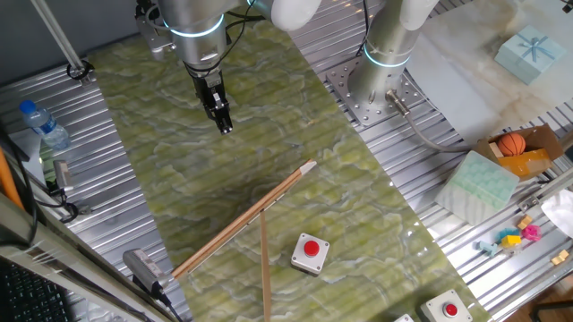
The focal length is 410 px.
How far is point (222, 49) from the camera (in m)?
0.744
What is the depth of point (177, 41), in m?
0.699
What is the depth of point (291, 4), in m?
0.609
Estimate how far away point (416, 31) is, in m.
0.996
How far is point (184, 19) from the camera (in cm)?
64.5
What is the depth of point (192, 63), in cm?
73.7
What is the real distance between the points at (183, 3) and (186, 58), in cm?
12.8
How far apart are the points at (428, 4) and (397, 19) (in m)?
0.071
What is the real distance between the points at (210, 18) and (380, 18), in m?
0.490
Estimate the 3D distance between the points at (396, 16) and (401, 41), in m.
0.078
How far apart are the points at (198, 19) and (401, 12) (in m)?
0.490
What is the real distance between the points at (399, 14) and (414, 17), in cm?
3.3
